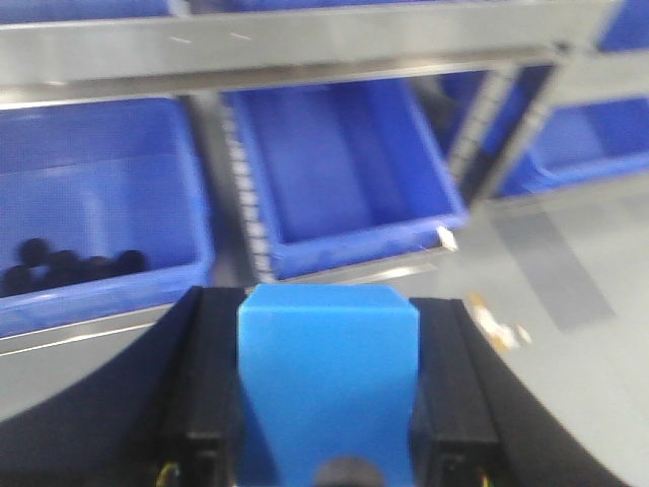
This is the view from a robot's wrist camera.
**Would you say the spot at 169,377 is behind the spot at 198,48, depth-wise, from the camera's view?**
nope

**nearer the camera? the spot at 168,260 or the spot at 541,289**
the spot at 168,260

**Give an estimate of the distance between the spot at 358,314 and the spot at 377,326. In millimetres, please. A rough figure will do.**
approx. 4mm

**In this picture, how far from the camera is the spot at 358,314? In millimetres, please. A rough figure will do.**
approx. 94mm

**From the camera, how far is the spot at 377,326? In millimetres, please. A rough figure will do.**
approx. 94mm

**What depth would a depth sensor at the camera report for the spot at 295,464? In millimetres, please. A rough figure will do.**
approx. 96mm

**Estimate the true distance between the spot at 169,377 and the spot at 541,289. In millimetres, please. A rough figure will do.**
approx. 1298mm

**Say how far the spot at 295,464 is from the spot at 198,48. In millimetres, please. A rough figure will do.**
approx. 502mm

